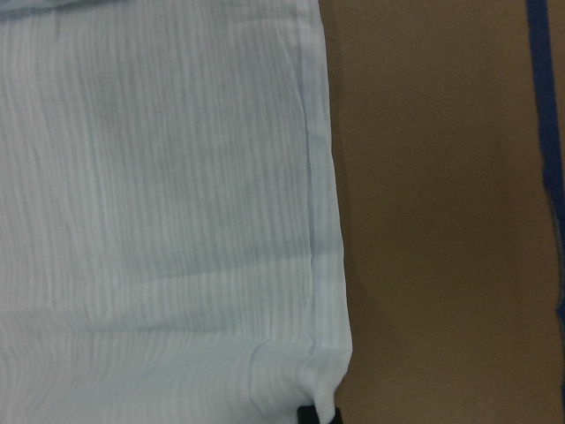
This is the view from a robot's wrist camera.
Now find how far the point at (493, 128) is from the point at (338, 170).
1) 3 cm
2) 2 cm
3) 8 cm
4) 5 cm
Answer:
3
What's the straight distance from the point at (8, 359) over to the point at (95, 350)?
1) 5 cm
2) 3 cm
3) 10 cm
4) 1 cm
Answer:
1
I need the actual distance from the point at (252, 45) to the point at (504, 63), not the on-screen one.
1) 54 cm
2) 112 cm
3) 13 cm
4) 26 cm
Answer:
3
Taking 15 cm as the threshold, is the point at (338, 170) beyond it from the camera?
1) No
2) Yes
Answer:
2
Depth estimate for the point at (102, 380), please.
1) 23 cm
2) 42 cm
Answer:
1
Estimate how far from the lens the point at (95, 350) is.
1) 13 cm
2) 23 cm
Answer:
2
